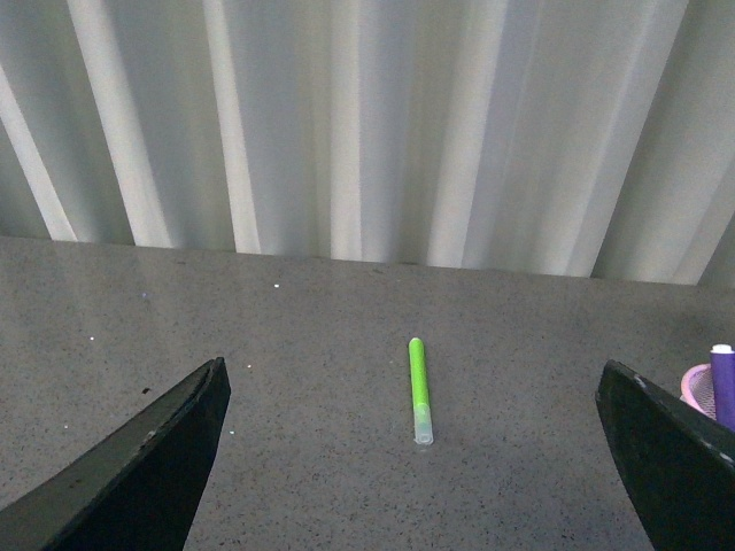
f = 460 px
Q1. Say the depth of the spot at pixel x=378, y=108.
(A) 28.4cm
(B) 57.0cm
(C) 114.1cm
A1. (B) 57.0cm

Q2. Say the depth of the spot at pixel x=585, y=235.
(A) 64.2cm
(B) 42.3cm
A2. (A) 64.2cm

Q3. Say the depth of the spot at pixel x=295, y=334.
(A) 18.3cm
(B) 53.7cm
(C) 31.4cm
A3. (B) 53.7cm

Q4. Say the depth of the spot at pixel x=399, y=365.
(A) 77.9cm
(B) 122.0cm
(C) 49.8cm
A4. (C) 49.8cm

